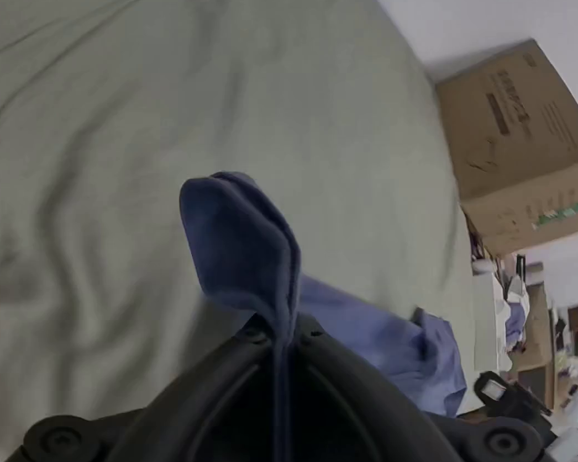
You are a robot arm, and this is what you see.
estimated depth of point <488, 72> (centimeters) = 96.2
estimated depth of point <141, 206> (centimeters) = 19.2
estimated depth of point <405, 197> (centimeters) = 52.8
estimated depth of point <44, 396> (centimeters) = 12.4
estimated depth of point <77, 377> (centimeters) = 14.1
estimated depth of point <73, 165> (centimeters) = 16.0
